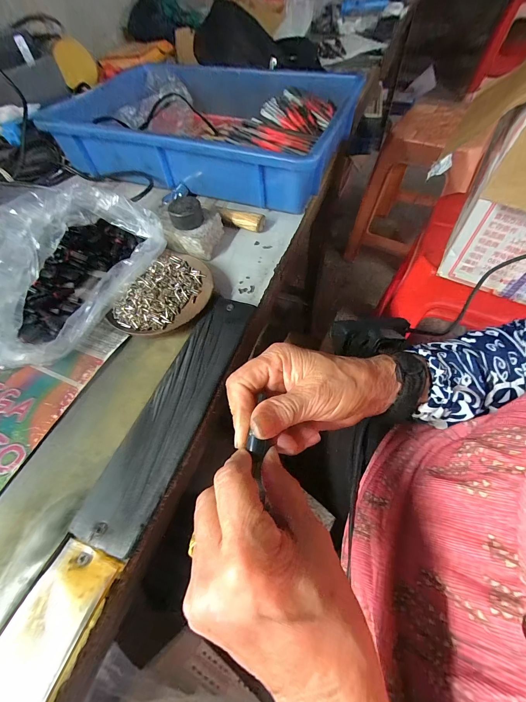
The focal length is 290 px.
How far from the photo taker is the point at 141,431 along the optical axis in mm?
228

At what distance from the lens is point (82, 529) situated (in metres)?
0.194

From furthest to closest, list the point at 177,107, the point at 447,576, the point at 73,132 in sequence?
the point at 177,107 → the point at 73,132 → the point at 447,576

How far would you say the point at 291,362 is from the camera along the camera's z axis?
203 millimetres

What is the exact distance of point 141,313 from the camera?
0.942 ft

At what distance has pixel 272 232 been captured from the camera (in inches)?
14.71

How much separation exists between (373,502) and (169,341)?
0.246 meters

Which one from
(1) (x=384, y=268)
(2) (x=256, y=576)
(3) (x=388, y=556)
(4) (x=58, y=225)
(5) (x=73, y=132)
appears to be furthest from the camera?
(1) (x=384, y=268)

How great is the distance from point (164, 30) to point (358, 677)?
3.605 ft

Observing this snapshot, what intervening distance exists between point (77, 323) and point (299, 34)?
82.5cm

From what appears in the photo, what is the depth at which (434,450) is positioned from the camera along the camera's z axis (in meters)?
0.256

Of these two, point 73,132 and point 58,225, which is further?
point 73,132

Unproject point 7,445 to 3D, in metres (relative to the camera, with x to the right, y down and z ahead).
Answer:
(-0.211, 0.078, 0.236)

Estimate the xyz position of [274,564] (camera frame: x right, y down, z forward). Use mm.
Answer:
(4, 86, 115)

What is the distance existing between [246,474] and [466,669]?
0.149 metres

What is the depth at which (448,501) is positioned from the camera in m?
0.196

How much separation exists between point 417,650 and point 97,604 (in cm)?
20.0

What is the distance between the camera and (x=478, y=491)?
17.3 centimetres

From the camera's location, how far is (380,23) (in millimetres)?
959

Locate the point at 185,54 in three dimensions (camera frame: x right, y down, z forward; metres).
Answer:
(-0.195, -0.744, 0.718)

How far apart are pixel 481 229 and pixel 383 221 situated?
47.89 inches

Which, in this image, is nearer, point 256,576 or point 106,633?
point 256,576

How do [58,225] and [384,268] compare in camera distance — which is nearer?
[58,225]
